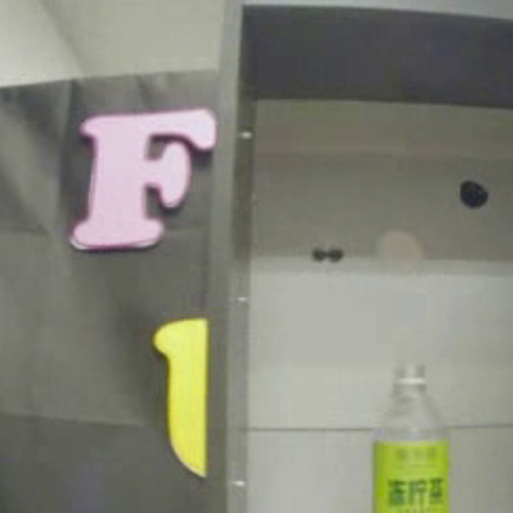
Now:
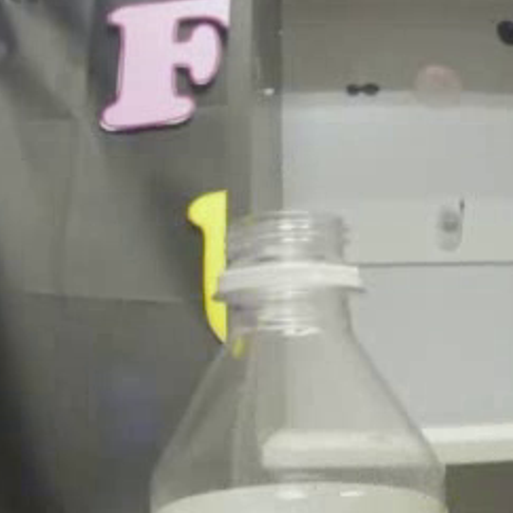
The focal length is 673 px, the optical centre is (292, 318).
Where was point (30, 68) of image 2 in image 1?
[3, 174]
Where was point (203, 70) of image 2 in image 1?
[173, 192]
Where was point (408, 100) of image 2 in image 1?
[371, 266]
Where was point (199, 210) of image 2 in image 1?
[166, 337]
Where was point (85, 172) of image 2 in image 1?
[55, 289]
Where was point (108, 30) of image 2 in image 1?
[82, 141]
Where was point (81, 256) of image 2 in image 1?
[51, 375]
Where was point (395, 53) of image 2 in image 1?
[362, 214]
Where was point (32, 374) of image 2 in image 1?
[4, 488]
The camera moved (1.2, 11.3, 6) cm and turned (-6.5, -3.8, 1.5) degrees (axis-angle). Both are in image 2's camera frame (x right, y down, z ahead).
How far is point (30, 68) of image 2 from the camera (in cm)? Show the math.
Match in image 1: (3, 174)
Lens distortion: too large to triangulate
Estimated depth ≈ 122.9 cm
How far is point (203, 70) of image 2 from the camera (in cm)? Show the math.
Match in image 1: (173, 192)
Lens distortion: too large to triangulate
Estimated depth ≈ 122.7 cm
